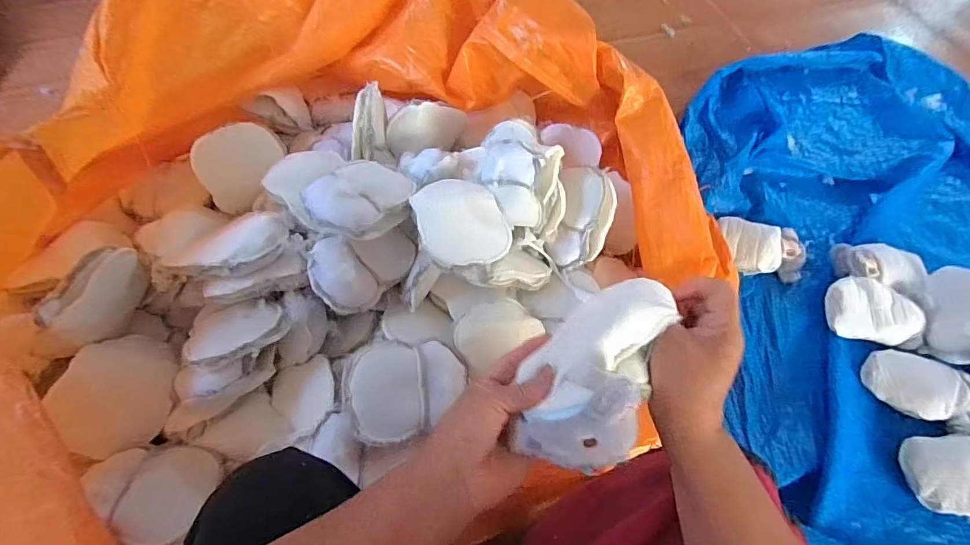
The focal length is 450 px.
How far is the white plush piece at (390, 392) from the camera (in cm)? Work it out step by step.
Edge pixels: (385, 341), (385, 445)
Actual size: about 14.8 cm
Size in pixels = 445 - 341 = 104 px
Depth = focal length * actual size / size in pixels = 450 * 14.8 / 104 = 64.0 cm
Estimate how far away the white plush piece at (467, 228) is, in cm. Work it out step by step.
Edge pixels: (417, 226), (510, 226)
Actual size: about 14.6 cm
Size in pixels = 510 - 417 = 93 px
Depth = focal length * actual size / size in pixels = 450 * 14.6 / 93 = 70.6 cm
